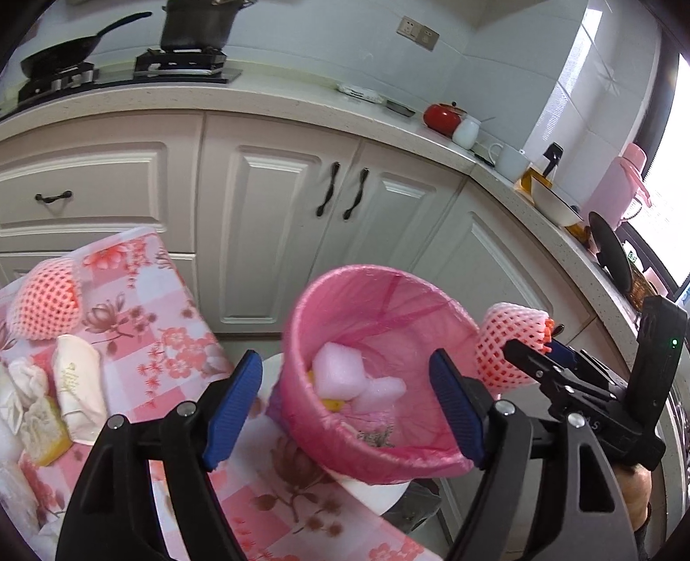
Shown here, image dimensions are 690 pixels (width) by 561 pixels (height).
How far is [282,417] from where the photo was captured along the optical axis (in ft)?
0.737

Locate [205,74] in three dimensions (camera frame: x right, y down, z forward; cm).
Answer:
(-29.7, -44.0, 39.5)

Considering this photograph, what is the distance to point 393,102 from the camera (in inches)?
33.49

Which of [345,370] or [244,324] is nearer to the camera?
[345,370]

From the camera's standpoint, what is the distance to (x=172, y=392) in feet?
0.657

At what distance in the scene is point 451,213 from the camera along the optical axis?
25.62 inches

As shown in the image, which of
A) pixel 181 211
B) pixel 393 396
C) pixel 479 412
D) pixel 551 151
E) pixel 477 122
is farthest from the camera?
pixel 477 122

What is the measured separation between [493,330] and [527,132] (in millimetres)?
753

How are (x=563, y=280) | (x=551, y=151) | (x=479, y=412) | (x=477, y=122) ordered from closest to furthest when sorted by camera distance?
(x=479, y=412) → (x=563, y=280) → (x=551, y=151) → (x=477, y=122)

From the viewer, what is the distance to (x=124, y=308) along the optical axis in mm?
233

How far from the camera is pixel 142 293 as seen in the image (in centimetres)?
25.6

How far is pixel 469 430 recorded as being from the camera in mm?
72

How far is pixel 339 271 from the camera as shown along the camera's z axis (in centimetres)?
29.5

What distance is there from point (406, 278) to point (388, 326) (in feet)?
0.278

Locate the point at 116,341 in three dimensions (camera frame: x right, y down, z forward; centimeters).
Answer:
(-24.0, 6.3, 20.4)

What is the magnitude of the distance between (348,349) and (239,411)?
1.009ft

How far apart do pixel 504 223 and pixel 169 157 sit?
0.678m

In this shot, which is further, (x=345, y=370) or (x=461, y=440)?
(x=345, y=370)

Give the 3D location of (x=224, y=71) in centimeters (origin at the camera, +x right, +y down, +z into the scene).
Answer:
(-31.6, -54.7, 50.1)

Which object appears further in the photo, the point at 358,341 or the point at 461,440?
the point at 358,341

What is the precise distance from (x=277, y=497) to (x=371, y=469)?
8.6 cm

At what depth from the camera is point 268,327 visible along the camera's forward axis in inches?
32.80
